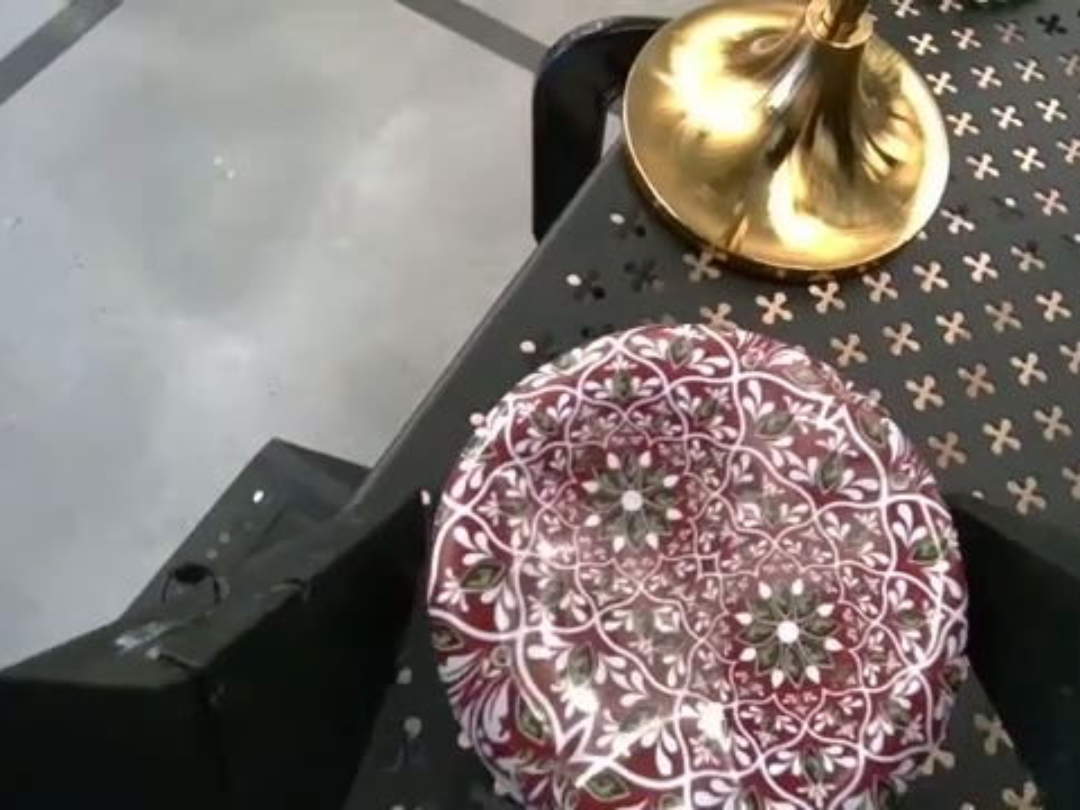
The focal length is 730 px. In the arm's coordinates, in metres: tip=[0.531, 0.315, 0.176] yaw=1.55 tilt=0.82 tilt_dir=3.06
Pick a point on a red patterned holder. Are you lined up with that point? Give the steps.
Red patterned holder: pixel (700, 565)
Where the gripper would land if lowered straight down: (682, 540)
Error right in the image: about 0.000 m
Error up in the image: about -0.007 m
Image right, in the arm's axes = (cos(yaw), sin(yaw)) = (cos(1.55), sin(1.55)) = (0.021, 1.000)
Image up, in the arm's axes = (-sin(yaw), cos(yaw)) = (-1.000, 0.021)
Move = error right * image right + error up * image up = 0.000 * (0.021, 1.000) + (-0.007) * (-1.000, 0.021) = (0.007, 0.000) m
Target = tip + move = (0.531, 0.315) + (0.007, 0.000) = (0.538, 0.315) m
Distance to move = sqrt(0.007^2 + 0.000^2) = 0.007 m
Lined up (within 0.02 m)? 0.007 < 0.02, so yes
